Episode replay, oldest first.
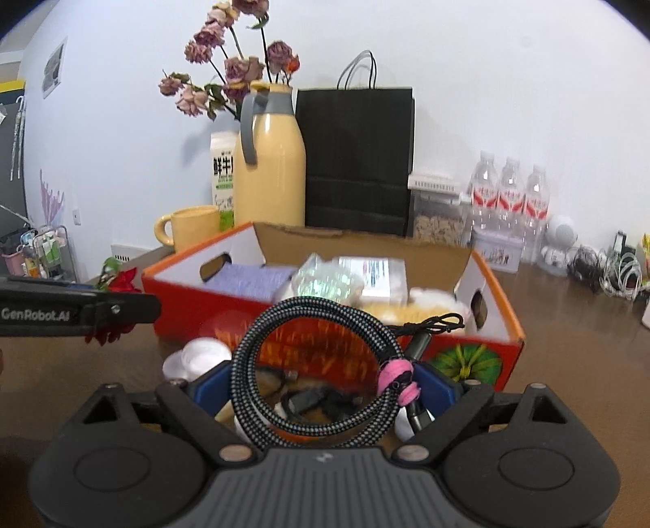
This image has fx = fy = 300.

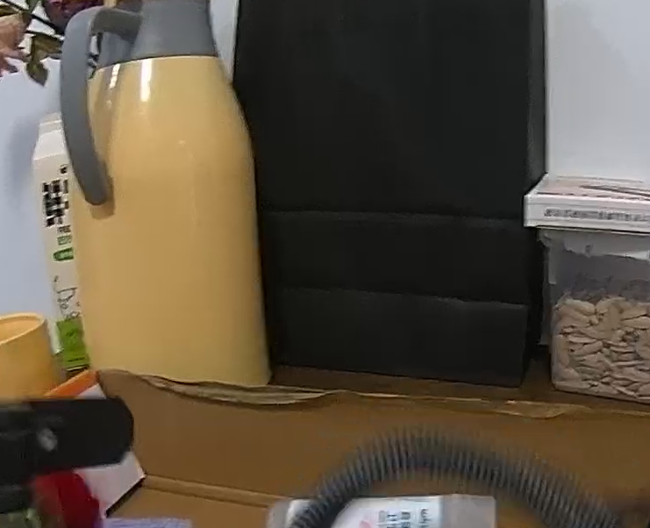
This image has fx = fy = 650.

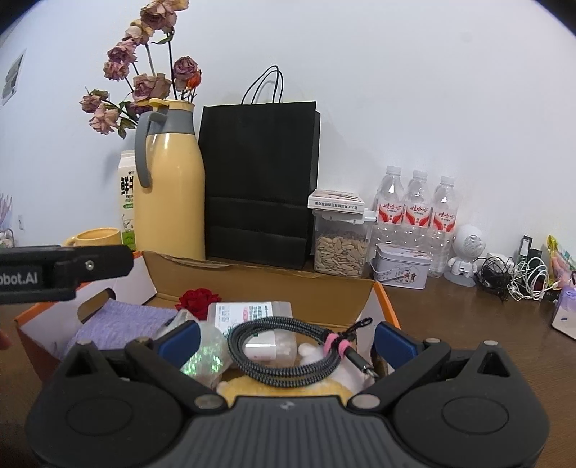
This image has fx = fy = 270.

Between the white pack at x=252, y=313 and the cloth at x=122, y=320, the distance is 14 cm.
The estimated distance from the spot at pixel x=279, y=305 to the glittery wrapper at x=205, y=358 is 10 cm.
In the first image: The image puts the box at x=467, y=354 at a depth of 18 cm.
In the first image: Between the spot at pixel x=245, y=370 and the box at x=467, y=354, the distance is 14 cm.
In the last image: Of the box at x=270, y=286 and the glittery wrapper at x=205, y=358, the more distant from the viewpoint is the box.
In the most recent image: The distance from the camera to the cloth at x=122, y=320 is 23 cm.
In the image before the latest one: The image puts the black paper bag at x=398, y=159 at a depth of 49 cm.
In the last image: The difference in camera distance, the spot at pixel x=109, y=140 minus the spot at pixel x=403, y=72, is 21 cm.
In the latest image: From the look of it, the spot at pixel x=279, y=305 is 26 cm from the camera.
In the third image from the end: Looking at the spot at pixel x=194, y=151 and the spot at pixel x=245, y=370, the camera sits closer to the spot at pixel x=245, y=370.
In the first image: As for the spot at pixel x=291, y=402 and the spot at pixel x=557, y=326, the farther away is the spot at pixel x=557, y=326.
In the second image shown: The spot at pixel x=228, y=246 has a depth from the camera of 45 cm.
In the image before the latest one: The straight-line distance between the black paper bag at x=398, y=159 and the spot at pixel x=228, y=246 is 14 cm.
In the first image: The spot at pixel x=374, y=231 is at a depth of 60 cm.
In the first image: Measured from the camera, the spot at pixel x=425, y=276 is 40 cm away.
